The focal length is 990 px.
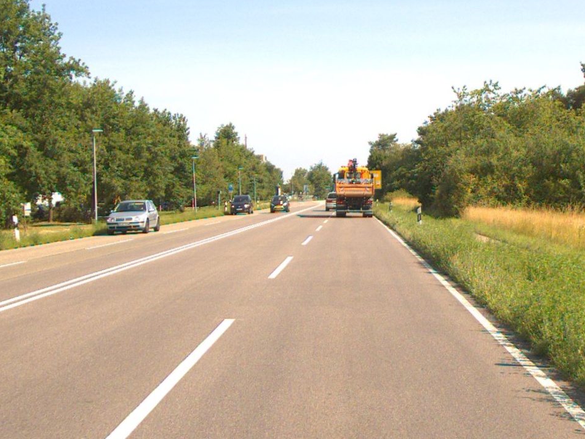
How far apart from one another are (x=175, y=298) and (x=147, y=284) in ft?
7.96

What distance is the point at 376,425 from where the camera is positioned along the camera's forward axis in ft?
21.9

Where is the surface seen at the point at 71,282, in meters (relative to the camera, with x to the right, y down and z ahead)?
(-3.73, 1.02, 17.21)

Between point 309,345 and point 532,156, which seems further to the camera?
point 532,156

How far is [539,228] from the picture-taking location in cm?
3315

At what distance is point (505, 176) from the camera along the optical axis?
185 feet

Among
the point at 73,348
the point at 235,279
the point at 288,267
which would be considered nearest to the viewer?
the point at 73,348

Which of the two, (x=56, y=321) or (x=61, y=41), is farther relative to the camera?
(x=61, y=41)

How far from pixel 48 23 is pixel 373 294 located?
165ft

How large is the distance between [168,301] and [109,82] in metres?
67.1

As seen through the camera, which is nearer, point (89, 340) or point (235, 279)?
point (89, 340)

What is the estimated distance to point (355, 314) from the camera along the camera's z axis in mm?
12835

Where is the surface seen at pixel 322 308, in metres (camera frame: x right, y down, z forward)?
(0.41, 1.15, 13.50)

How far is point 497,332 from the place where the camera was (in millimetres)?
11082

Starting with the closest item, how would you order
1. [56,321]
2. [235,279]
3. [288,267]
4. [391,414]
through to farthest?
1. [391,414]
2. [56,321]
3. [235,279]
4. [288,267]

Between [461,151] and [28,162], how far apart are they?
28.7 meters

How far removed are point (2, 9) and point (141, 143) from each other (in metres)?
21.5

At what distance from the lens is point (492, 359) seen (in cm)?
924

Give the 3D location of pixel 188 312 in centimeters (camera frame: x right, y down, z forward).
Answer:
(-134, 115, 1310)

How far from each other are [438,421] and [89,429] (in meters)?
2.35

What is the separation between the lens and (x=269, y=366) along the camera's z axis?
8987mm

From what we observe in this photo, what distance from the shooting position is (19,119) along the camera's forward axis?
5727cm

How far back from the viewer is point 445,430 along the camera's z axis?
21.2ft
